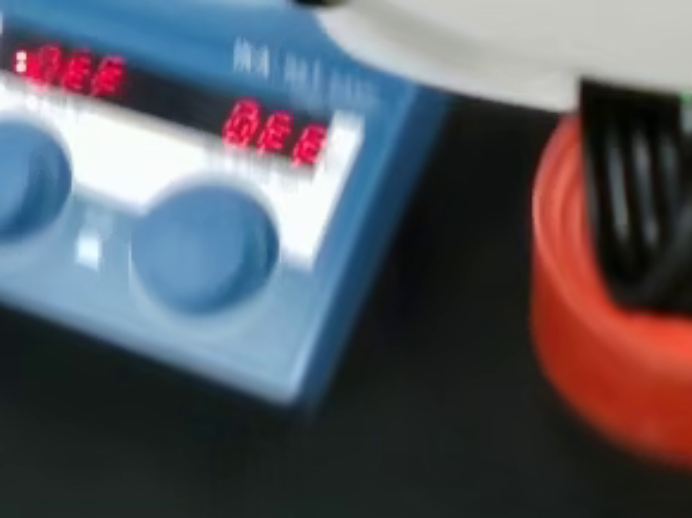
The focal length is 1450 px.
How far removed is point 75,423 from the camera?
1.321ft

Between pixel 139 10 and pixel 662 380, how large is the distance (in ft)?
0.568

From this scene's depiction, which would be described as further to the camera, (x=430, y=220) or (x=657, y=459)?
(x=430, y=220)

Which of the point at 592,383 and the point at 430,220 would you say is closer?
the point at 592,383

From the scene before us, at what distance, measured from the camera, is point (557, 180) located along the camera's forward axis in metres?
0.364

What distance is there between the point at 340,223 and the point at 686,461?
0.106m

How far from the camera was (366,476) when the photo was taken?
381mm

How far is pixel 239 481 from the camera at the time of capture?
386 mm

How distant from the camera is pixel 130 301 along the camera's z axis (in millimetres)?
379

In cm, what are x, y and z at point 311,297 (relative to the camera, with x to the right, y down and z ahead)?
(-0.9, 1.0, 36.9)

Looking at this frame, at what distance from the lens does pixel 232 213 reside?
372mm

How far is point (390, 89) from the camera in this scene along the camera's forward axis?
0.380 m

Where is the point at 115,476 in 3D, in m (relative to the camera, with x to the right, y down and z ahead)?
(-0.062, 0.059, 0.393)

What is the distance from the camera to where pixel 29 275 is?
0.388 metres

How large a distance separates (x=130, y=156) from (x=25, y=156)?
2.8 centimetres

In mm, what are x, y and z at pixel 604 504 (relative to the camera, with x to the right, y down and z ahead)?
(65, 62, 366)

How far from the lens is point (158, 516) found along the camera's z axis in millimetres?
384

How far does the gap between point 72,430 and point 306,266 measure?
0.085 metres

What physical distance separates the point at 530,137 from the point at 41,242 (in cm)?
14.6

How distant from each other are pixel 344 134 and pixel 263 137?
22 mm
